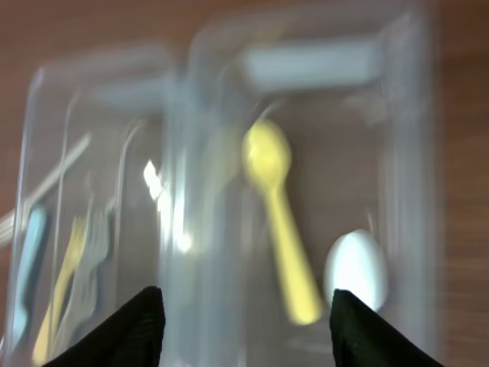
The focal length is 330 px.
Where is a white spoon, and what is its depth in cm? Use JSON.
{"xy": [355, 271], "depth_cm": 23.5}
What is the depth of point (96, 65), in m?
0.36
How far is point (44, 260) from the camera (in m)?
0.35
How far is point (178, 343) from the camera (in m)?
0.29
